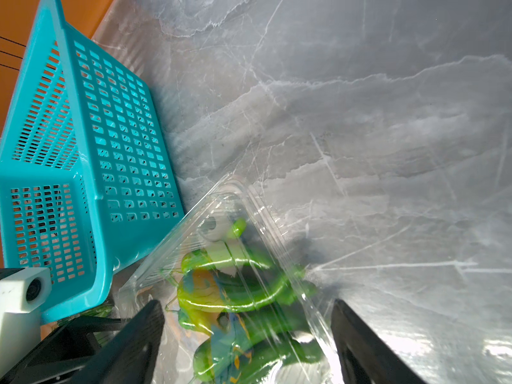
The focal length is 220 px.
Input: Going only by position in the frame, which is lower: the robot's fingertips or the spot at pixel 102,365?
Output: The spot at pixel 102,365
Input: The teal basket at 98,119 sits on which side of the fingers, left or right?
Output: Left
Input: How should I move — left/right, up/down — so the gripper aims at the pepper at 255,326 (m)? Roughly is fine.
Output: 0.01 m right, then 0.08 m down
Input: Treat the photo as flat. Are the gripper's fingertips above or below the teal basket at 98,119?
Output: Below
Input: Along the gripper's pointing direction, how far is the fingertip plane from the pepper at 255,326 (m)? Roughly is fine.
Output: 0.05 m
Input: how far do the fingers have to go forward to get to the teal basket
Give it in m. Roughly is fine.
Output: 0.13 m
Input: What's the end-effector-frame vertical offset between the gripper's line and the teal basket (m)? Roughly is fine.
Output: 0.05 m up
